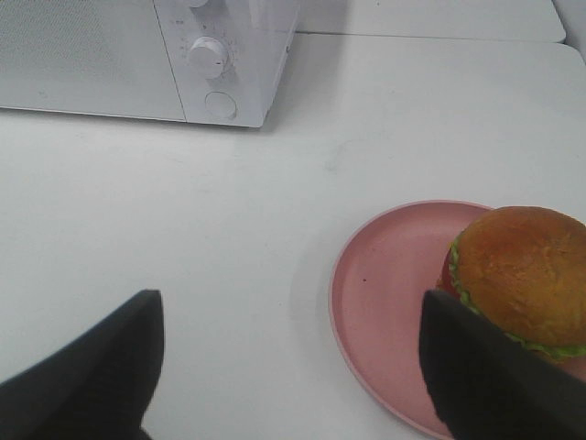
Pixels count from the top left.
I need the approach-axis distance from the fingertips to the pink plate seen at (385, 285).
Approx. 24.6 cm.
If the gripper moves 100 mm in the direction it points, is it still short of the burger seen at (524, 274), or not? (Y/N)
Y
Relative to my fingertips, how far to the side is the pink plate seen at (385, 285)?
About 8.5 cm right, I think.
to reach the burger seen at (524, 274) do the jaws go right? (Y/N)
Y
